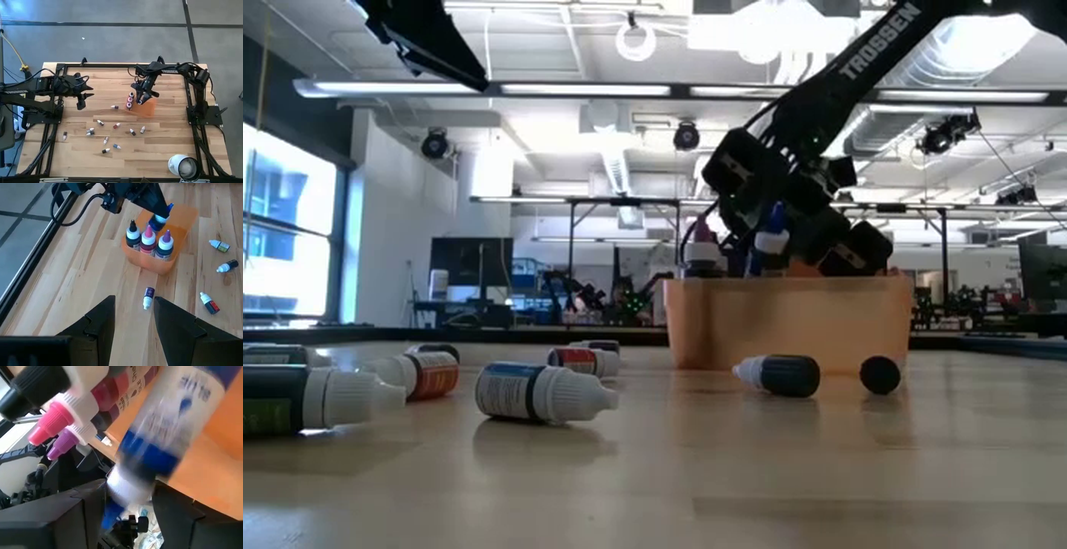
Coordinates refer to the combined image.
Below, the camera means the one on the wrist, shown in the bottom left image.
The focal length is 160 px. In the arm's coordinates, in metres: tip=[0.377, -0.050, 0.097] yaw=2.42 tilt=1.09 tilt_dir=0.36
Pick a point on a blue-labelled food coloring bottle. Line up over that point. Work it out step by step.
Blue-labelled food coloring bottle: at (168, 422)
Going straight down, the gripper lands at: (210, 393)
Offset right in the image ≈ -0.005 m
Offset up in the image ≈ 0.044 m (as if seen from straight overhead; perspective puts the point's pixel below the landing spot)
Image right, in the arm's axes = (cos(yaw), sin(yaw)) = (cos(2.42), sin(2.42)) = (-0.751, 0.661)
Image up, in the arm's axes = (-sin(yaw), cos(yaw)) = (-0.661, -0.751)
Move = offset right * image right + offset up * image up = -0.005 * (-0.751, 0.661) + 0.044 * (-0.661, -0.751) = (-0.025, -0.036) m
Target = tip + move = (0.377, -0.050) + (-0.025, -0.036) = (0.352, -0.086) m
Distance to move = sqrt((-0.025)^2 + (-0.036)^2) = 0.044 m
Already lined up (within 0.02 m)? 0.044 >= 0.02, so no
